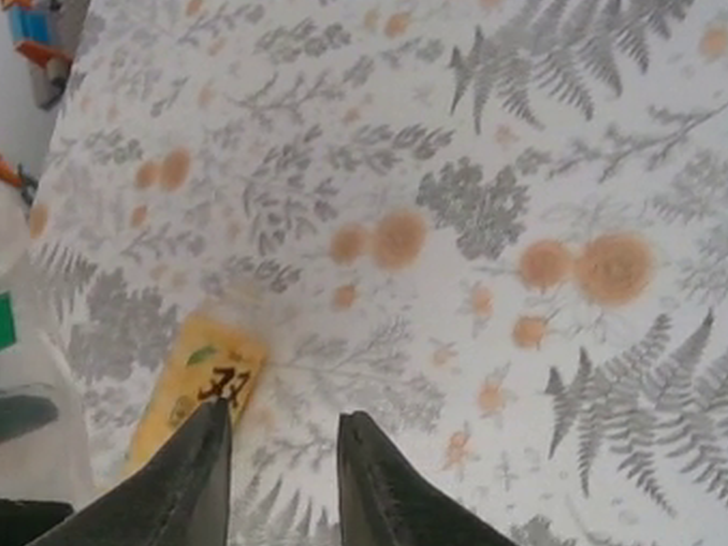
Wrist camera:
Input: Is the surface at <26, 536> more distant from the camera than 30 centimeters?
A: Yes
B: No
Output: A
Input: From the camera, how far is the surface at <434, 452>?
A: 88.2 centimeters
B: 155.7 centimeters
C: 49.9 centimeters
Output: C
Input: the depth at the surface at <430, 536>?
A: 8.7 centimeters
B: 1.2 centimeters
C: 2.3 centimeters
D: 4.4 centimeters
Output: A
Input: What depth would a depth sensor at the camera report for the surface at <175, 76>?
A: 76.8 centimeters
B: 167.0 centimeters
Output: A
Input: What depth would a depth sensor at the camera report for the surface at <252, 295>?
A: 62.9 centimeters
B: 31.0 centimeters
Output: A
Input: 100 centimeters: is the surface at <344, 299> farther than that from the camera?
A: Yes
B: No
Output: B
